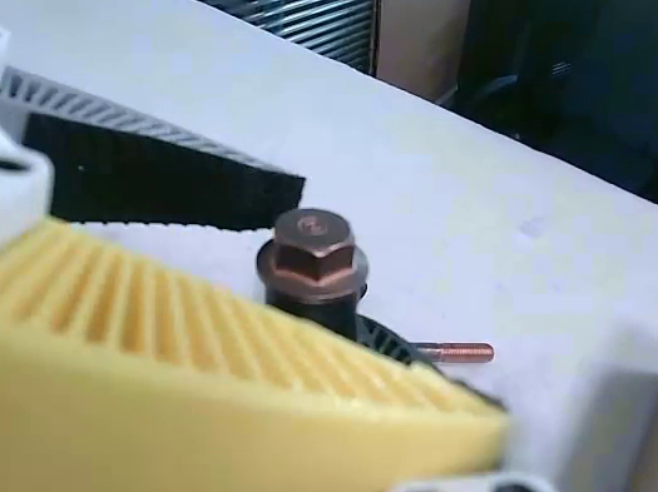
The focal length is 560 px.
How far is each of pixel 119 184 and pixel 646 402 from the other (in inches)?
10.88

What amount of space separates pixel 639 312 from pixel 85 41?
0.506m

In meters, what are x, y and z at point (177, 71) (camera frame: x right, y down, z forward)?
(-0.135, -0.155, 0.500)

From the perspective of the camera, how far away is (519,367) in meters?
0.290

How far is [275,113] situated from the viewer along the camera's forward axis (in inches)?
18.28

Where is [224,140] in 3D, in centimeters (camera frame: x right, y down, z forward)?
(-7.8, -7.9, 42.3)

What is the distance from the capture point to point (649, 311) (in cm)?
33.1

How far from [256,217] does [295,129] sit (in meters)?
0.339

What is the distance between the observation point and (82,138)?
0.100 metres

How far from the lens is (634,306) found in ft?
1.092

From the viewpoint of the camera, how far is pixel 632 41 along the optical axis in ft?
1.344

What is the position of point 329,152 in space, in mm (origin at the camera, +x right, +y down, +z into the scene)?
(0, -72, 428)

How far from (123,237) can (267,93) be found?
21.2 cm

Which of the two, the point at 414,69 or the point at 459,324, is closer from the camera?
the point at 459,324

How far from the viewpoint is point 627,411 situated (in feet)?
0.905

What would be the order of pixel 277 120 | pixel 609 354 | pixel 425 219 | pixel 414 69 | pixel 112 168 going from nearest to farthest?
pixel 112 168, pixel 609 354, pixel 425 219, pixel 277 120, pixel 414 69

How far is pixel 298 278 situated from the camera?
0.104m

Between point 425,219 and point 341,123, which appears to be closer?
point 425,219

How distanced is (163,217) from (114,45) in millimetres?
483

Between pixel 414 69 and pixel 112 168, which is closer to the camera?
pixel 112 168

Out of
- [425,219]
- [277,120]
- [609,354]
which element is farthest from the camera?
[277,120]

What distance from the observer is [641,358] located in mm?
303

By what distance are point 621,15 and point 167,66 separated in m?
0.370
